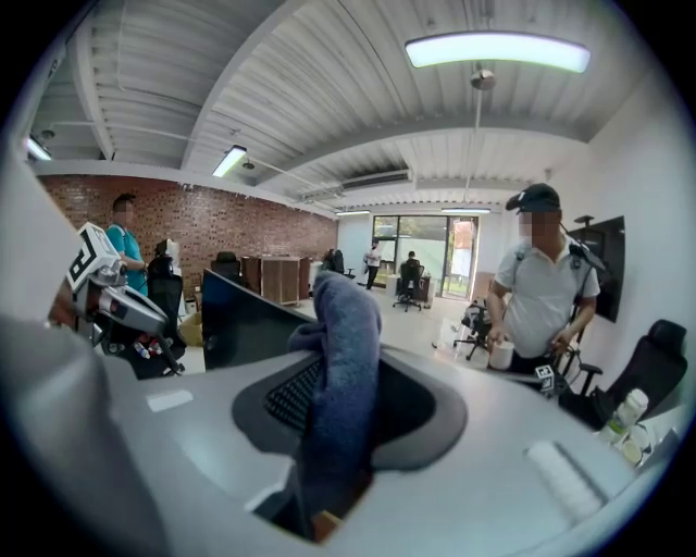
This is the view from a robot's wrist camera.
Query: How far does the camera sit from the monitor at pixel (241, 321), in meters?
Result: 0.22 m
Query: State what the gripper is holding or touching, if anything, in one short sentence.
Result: It appears to be holding a soft, fuzzy blue-grey cloth-like item.
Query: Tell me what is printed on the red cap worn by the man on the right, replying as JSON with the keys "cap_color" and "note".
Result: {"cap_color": "black", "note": "The man on the right is wearing a dark cap, not a red one, and any print on it is too unclear to read."}
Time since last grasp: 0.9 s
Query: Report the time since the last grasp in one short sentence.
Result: The time since the last grasp is 0.9 s.
Query: Measure the straight-line distance from the spot at (460, 198) to the spot at (262, 261). (Unit: meters)
Result: 4.81 m
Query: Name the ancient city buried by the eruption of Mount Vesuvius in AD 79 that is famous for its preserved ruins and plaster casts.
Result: Pompeii
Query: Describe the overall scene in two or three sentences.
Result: This is a fisheye view of a bright office or workshop with a corrugated ceiling, strip lights and a brick wall on the left. Several people are spread around the room, some standing and at least one sitting, among desks and black office chairs. A pale surface fills the foreground, with a dark screen behind it.
Query: How far apart are the monitor at pixel (241, 321) and the spot at (263, 320) in real space, point to point, in meters?
Result: 0.07 m
